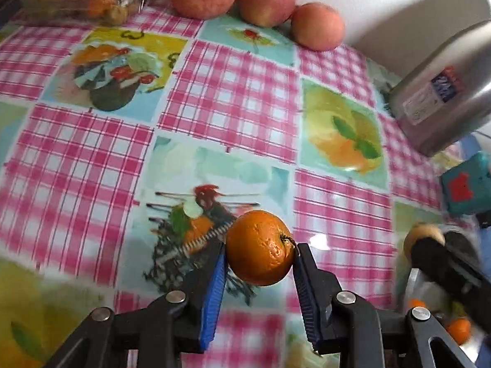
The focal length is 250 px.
[request] In the real world, how wide is the orange located at 258,240?
[A] 5.1 cm [B] 3.2 cm [C] 2.0 cm [D] 8.2 cm
[reply] B
[request] Tell me the distance between the camera and the orange located at 258,240.
[A] 18.8 cm [B] 11.5 cm
[reply] B
